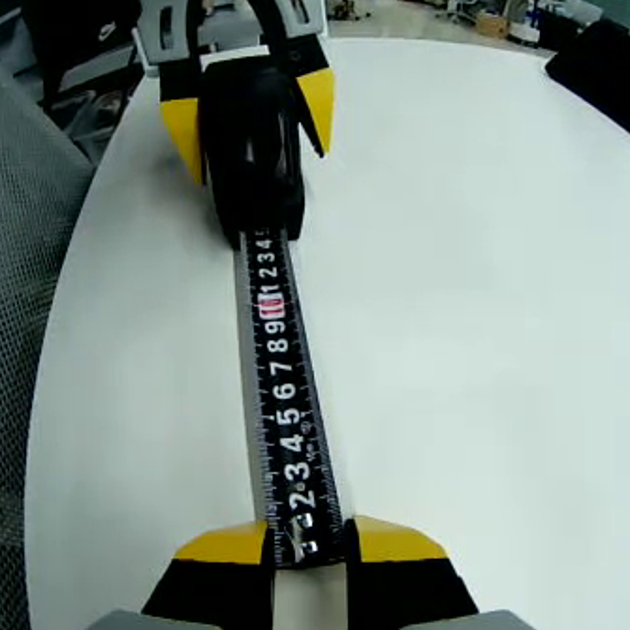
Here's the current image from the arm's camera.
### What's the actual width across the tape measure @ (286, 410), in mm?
25 millimetres.

